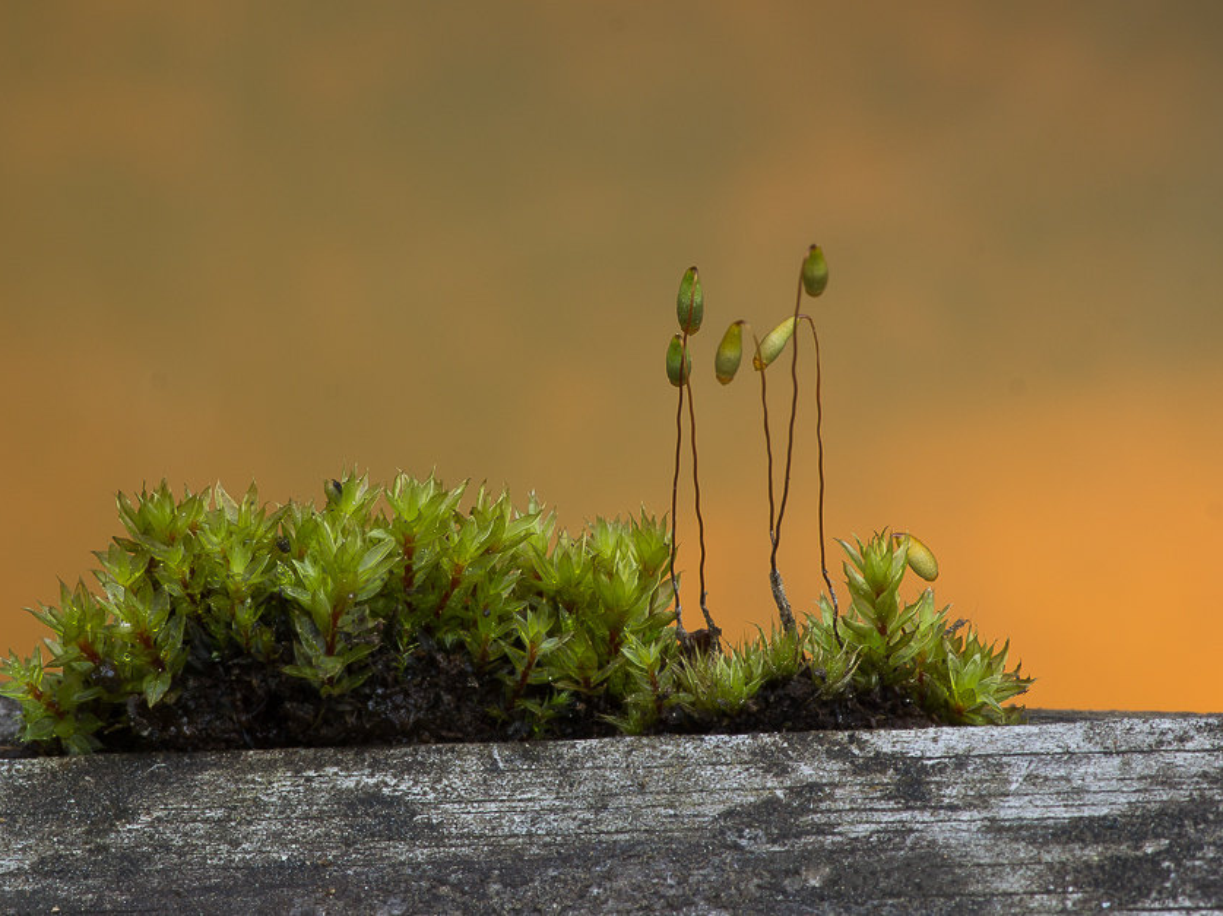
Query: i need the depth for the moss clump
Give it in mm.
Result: 148
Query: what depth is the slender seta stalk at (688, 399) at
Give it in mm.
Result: 154
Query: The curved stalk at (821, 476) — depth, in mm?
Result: 150
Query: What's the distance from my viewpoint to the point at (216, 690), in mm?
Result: 147
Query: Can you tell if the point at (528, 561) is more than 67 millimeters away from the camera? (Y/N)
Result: Y.
